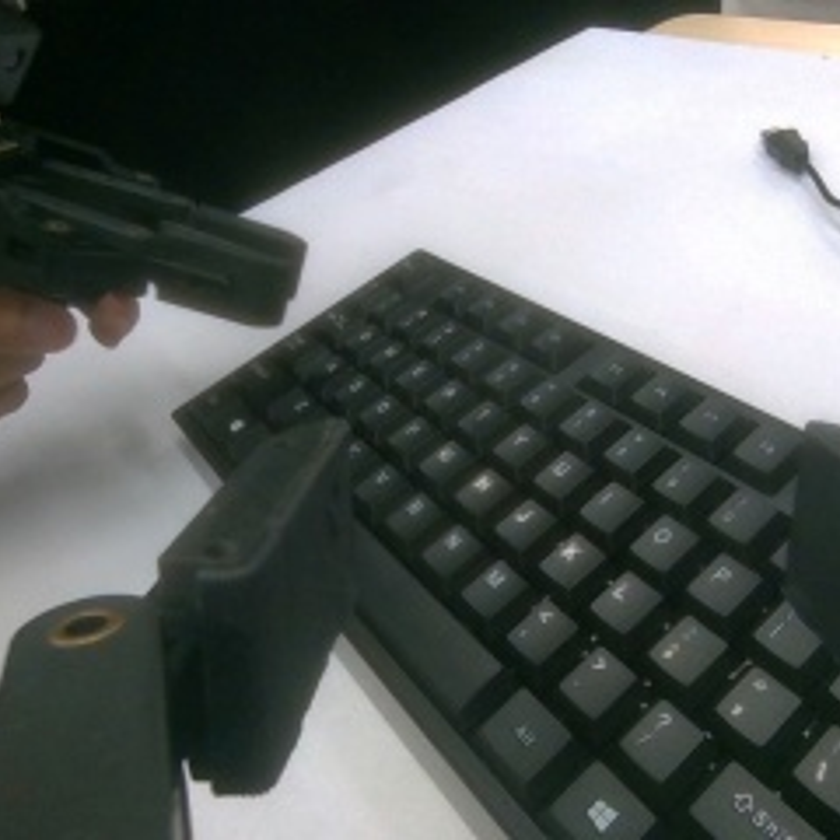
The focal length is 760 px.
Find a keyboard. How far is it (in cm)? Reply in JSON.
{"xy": [589, 645], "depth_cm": 17.8}
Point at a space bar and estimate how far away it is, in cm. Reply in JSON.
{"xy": [449, 663], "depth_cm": 18.2}
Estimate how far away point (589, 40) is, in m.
0.52
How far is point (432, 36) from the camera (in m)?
0.58
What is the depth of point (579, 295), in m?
0.31
